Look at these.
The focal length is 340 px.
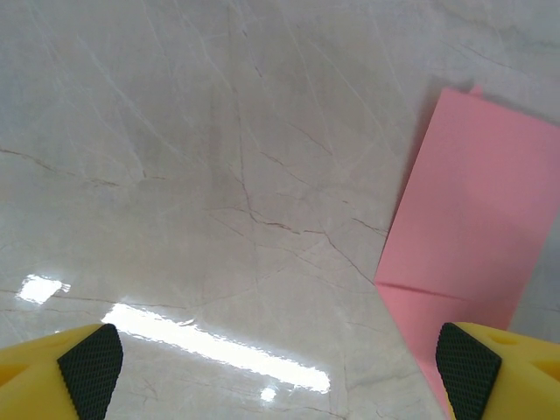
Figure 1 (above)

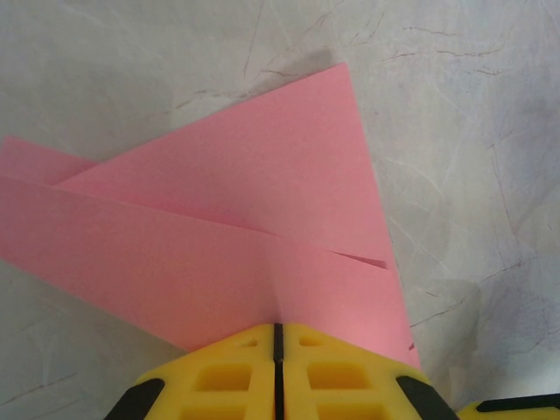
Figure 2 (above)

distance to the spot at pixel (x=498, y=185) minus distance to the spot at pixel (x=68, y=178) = 61 mm
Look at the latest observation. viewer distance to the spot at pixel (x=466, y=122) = 110 mm
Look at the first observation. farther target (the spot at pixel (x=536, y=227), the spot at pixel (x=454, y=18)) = The spot at pixel (x=536, y=227)
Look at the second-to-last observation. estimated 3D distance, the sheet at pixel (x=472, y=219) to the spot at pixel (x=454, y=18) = 99 mm
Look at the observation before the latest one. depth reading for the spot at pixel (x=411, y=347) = 184 mm
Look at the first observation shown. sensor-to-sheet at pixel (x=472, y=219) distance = 180 mm
